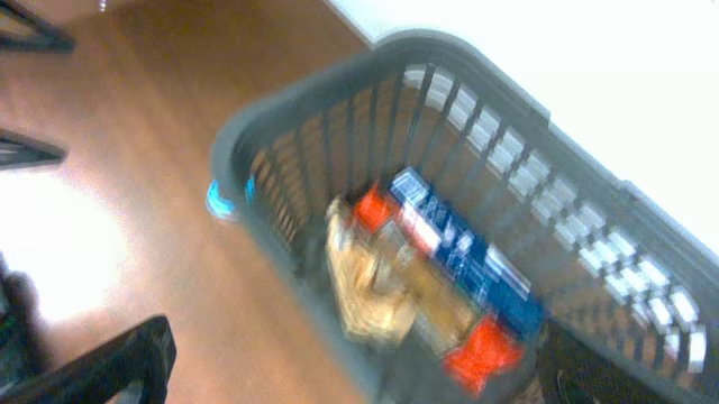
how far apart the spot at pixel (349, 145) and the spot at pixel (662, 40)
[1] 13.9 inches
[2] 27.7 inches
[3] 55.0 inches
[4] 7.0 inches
[1] 13.9 inches

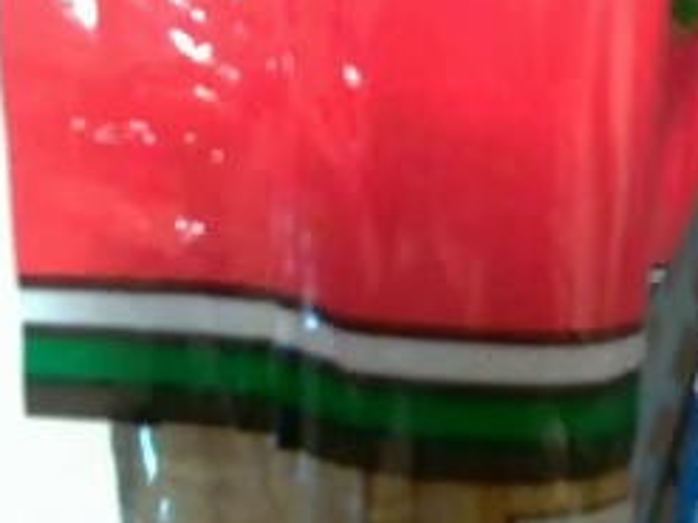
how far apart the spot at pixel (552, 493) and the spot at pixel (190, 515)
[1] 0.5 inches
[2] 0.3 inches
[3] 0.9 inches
[3] 0.9 inches

